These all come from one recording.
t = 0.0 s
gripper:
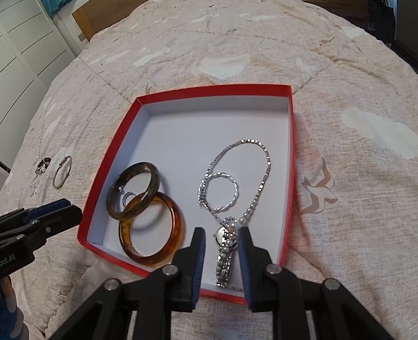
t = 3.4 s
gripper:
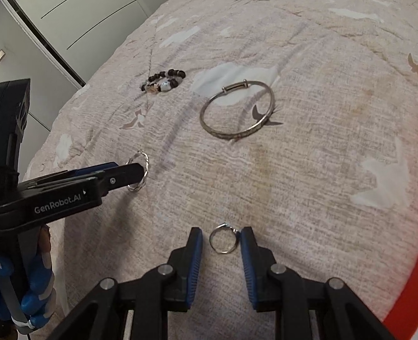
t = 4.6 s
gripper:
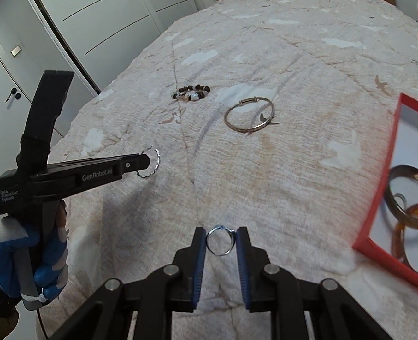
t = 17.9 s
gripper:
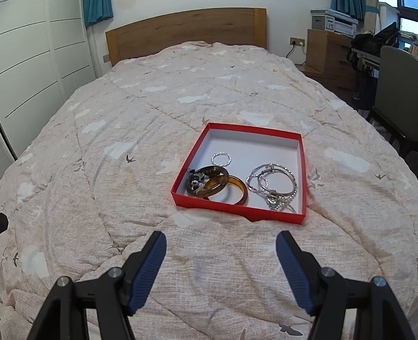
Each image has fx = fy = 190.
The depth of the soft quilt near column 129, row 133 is 50.3cm.
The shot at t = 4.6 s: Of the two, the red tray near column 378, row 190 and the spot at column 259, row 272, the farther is the red tray near column 378, row 190.
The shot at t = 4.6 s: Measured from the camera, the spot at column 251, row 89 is 28.0cm away.
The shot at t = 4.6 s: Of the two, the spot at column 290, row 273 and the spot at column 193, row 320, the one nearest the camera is the spot at column 290, row 273.
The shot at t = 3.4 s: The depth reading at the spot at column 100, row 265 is 15.5cm.
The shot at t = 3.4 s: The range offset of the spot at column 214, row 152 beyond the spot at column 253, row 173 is 2.2cm.
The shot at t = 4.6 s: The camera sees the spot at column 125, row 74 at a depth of 64.5cm.
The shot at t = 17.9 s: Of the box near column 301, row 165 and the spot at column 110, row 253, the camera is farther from the box near column 301, row 165.
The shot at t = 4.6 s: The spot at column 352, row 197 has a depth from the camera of 14.0cm.
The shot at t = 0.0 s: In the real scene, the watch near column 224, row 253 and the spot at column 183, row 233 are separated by 4.4cm, point to point.
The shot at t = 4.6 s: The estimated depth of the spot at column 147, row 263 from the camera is 19.2cm.
